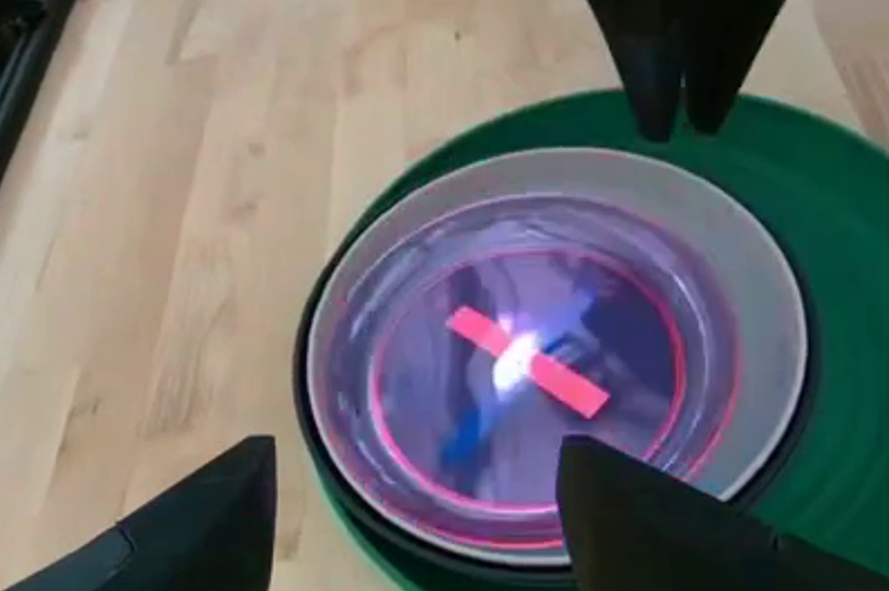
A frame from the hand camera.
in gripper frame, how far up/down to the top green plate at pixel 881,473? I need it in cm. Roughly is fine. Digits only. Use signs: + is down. 6
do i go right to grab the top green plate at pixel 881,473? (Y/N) Y
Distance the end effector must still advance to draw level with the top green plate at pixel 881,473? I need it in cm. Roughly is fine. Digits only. 12
